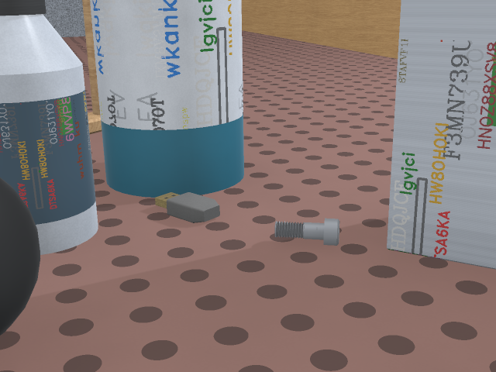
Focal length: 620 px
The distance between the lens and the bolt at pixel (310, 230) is 11 in.
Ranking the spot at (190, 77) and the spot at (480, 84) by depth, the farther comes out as the spot at (190, 77).
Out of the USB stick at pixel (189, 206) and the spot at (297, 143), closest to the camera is the USB stick at pixel (189, 206).
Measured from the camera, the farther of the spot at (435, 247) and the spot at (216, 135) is the spot at (216, 135).
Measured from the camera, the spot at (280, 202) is 14 in away.
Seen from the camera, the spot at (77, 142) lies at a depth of 11 in.
